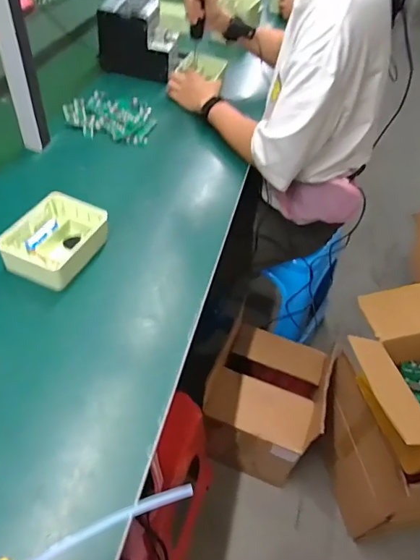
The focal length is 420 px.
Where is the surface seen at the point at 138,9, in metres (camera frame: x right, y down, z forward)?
(-0.175, -0.659, 1.031)

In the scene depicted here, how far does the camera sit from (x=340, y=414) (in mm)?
1087

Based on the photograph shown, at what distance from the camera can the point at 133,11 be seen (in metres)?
1.026

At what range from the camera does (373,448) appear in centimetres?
97.3

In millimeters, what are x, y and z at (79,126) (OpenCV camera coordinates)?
(-281, -329, 904)

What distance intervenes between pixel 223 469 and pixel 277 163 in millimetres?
814

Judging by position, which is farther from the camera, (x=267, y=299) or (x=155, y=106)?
(x=267, y=299)

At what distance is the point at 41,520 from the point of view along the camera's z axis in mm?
674

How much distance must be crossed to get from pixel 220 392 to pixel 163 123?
64.6 centimetres

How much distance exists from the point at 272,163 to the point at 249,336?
0.494 meters

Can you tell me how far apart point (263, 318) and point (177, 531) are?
2.705 feet

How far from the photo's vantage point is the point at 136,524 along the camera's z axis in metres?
0.613

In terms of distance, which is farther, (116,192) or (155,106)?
(155,106)

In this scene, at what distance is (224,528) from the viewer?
107.3cm

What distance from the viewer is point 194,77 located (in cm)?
103.3

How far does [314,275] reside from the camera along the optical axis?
3.740ft

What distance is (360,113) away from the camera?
0.835 metres

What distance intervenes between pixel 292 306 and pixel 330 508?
1.855 feet

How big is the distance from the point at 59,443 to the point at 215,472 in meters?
0.523

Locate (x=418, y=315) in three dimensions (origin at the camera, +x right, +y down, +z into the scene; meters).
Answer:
(0.458, 0.077, 0.919)

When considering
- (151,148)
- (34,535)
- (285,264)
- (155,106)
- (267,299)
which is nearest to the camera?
(34,535)

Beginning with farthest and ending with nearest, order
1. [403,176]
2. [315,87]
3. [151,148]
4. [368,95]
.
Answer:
[403,176]
[151,148]
[368,95]
[315,87]

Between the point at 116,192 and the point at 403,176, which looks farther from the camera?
the point at 403,176
